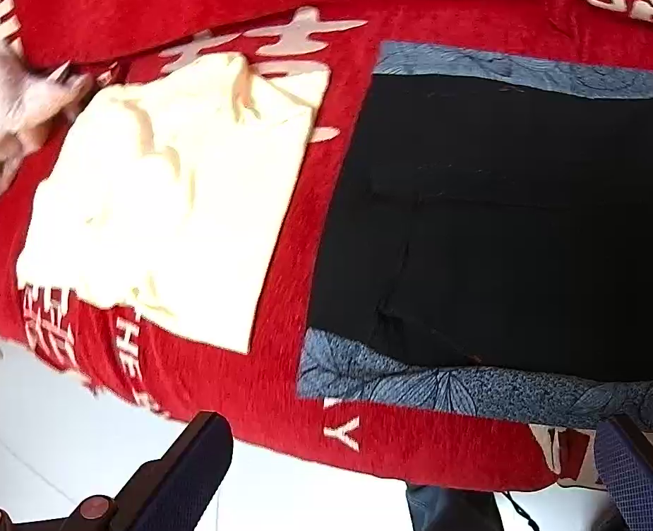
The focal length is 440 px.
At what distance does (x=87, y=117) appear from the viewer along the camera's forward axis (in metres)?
0.566

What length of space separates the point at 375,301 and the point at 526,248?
0.125m

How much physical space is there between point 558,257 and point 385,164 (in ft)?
0.543

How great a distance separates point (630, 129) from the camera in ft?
1.075

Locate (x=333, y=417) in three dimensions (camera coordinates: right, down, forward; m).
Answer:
(0.003, 0.132, 0.367)

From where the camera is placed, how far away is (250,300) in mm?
396

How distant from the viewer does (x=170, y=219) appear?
0.454m

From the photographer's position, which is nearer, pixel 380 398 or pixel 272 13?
pixel 380 398

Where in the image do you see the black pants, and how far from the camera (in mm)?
[619, 231], 297 mm

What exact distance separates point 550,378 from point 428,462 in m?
0.131

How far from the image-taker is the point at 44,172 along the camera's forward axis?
638 millimetres

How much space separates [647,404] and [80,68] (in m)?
0.888

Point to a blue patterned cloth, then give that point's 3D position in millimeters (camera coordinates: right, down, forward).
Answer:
[478, 387], at (105, 86, 288)

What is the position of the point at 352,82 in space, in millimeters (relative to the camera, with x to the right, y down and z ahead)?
(22, -196, 442)

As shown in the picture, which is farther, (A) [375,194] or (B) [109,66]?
(B) [109,66]

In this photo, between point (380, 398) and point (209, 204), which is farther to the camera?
point (209, 204)

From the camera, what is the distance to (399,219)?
0.348 m

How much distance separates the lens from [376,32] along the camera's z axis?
0.472m

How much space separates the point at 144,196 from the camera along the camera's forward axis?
0.480m
